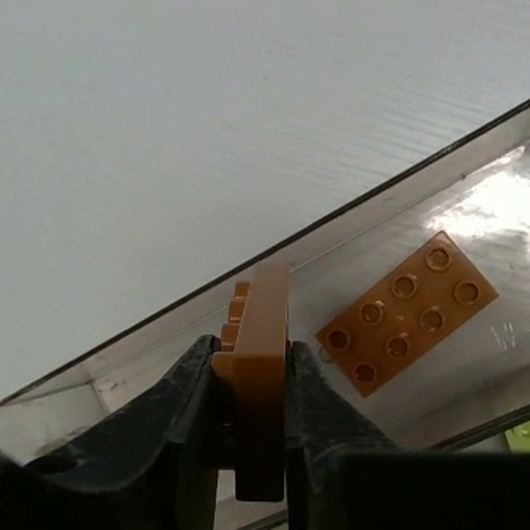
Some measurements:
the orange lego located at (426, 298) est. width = 3.0 cm
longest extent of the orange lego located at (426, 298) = 6.2 cm
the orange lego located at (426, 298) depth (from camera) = 22.9 cm
